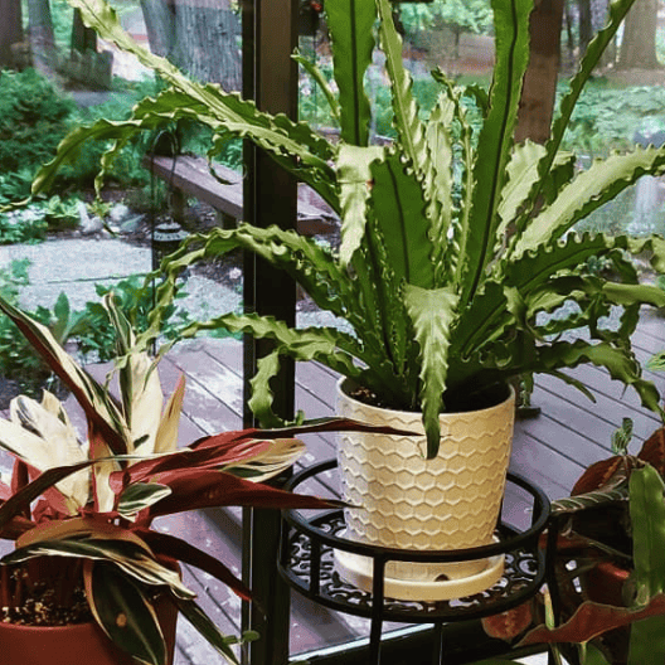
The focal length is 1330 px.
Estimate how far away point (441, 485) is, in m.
1.46
